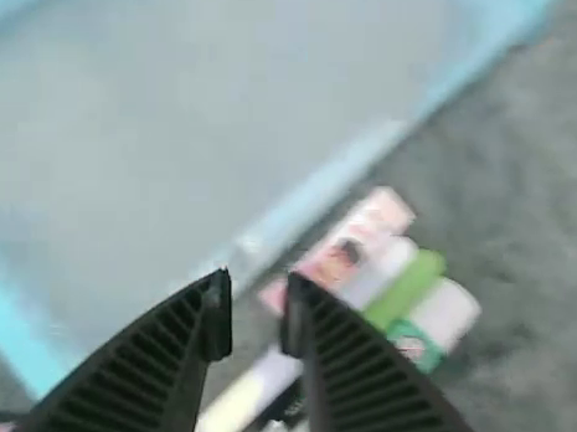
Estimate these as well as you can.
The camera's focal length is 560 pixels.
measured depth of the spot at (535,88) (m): 0.229
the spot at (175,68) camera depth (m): 0.194
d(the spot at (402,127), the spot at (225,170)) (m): 0.071
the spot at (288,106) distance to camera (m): 0.203
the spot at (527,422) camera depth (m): 0.220
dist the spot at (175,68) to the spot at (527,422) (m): 0.187
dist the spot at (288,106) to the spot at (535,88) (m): 0.105
